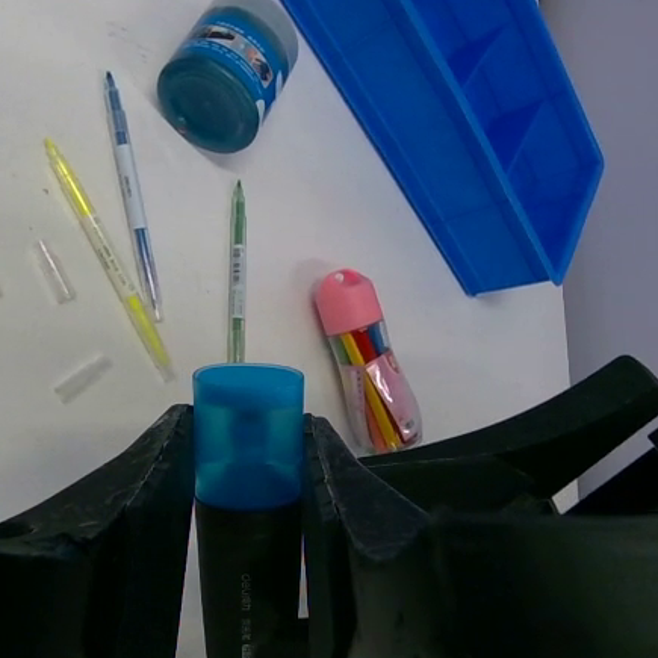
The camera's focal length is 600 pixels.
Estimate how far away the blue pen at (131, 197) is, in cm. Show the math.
Actual size ~ 14.2 cm
Opposite edges: (107, 73), (156, 319)
Apparent size = sqrt((156 - 107)**2 + (319 - 73)**2) = 251 px
Depth = focal length * actual size / apparent size = 600 * 14.2 / 251 = 33.9 cm
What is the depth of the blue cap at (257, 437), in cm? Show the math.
Actual size ~ 2.4 cm
Opposite edges: (194, 437), (301, 437)
Apparent size = 301 - 194 = 107 px
Depth = focal length * actual size / apparent size = 600 * 2.4 / 107 = 13.5 cm
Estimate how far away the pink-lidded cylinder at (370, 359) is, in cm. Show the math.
Actual size ~ 3.9 cm
Opposite edges: (339, 370), (392, 352)
Apparent size = sqrt((392 - 339)**2 + (370 - 352)**2) = 56 px
Depth = focal length * actual size / apparent size = 600 * 3.9 / 56 = 41.8 cm
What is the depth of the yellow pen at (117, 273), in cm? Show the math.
Actual size ~ 14.4 cm
Opposite edges: (46, 139), (172, 377)
Apparent size = sqrt((172 - 46)**2 + (377 - 139)**2) = 269 px
Depth = focal length * actual size / apparent size = 600 * 14.4 / 269 = 32.1 cm
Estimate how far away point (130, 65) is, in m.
0.349
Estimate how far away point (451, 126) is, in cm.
44.1
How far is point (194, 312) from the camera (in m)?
0.361
